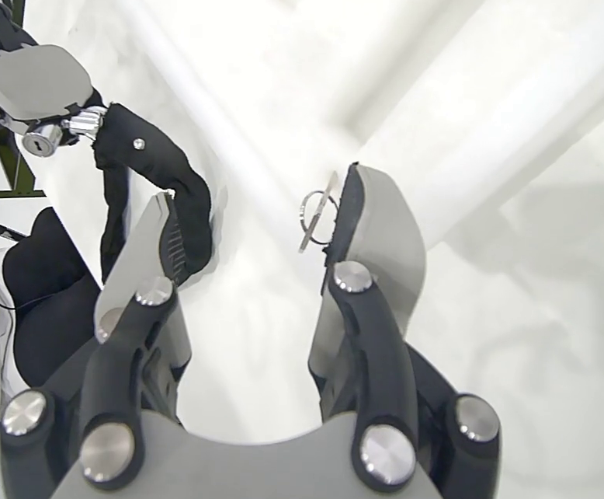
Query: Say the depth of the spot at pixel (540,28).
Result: The depth is 11.2 centimetres.
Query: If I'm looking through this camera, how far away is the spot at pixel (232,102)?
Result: The spot at pixel (232,102) sits about 19.6 centimetres away.
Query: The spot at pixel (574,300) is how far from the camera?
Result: 15.1 centimetres.
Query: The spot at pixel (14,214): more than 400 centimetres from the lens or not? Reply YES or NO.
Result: NO.
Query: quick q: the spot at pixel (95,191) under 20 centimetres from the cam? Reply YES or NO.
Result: NO.
